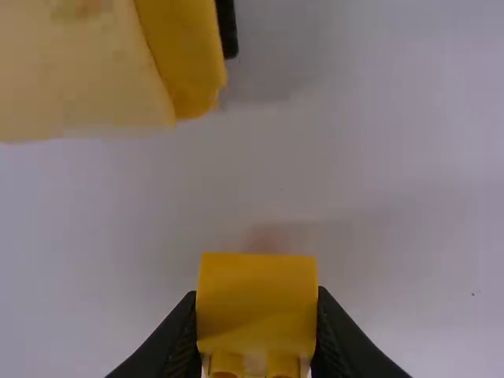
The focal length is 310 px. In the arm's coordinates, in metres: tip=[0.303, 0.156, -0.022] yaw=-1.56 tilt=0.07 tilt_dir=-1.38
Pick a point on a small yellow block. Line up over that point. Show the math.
Small yellow block: at (257, 287)
Spot straight below the gripper: (255, 305)
Offset right in the image ~ 0.000 m
Offset up in the image ~ 0.016 m
Image right, in the arm's axes = (cos(yaw), sin(yaw)) = (cos(-1.56), sin(-1.56)) = (0.011, -1.000)
Image up, in the arm's axes = (-sin(yaw), cos(yaw)) = (1.000, 0.011)
Move = offset right * image right + offset up * image up = 0.000 * (0.011, -1.000) + 0.016 * (1.000, 0.011) = (0.016, 0.000) m
Target = tip + move = (0.303, 0.156) + (0.016, 0.000) = (0.319, 0.156) m
Length of the move = sqrt(0.016**2 + 0.000**2) = 0.016 m
Already lined up (within 0.02 m)? 0.016 < 0.02, so yes
